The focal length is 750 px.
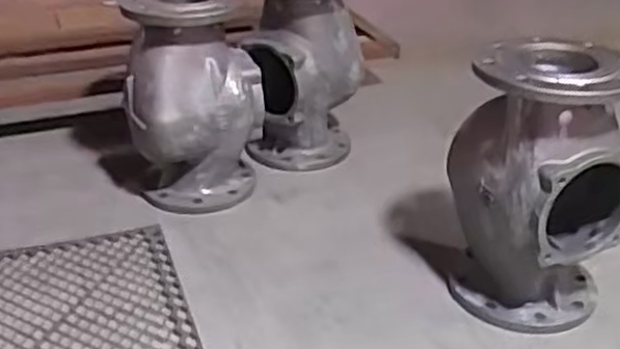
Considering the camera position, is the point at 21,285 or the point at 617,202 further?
the point at 21,285

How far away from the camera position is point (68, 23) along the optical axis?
1901 mm

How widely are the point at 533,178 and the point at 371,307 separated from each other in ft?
0.98

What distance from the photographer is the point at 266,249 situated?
1.27 metres

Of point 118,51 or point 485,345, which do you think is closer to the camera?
point 485,345

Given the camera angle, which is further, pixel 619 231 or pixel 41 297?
pixel 41 297

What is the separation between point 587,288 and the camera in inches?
43.33

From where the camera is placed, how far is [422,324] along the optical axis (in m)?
1.04

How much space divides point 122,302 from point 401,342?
0.42 m

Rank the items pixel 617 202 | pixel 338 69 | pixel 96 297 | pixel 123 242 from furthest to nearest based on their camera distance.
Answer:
pixel 338 69
pixel 123 242
pixel 96 297
pixel 617 202

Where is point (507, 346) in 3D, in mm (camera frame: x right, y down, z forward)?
(266, 232, 1014)

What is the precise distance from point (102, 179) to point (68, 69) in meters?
0.38

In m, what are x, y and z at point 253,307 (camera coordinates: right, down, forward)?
(-0.082, 0.195, 1.090)

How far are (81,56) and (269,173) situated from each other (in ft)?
1.77

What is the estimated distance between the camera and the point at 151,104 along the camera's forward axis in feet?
4.02

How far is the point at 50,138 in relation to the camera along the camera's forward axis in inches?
62.43

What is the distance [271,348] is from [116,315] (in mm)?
244

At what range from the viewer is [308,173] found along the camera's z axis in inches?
57.14

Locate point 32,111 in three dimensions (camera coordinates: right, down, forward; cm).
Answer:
(-60.2, -13.6, 161.9)

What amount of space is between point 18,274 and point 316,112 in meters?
0.62

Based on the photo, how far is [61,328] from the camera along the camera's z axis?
3.516 feet

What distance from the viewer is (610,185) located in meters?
0.98

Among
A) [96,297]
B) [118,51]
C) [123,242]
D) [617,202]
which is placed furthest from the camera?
[118,51]
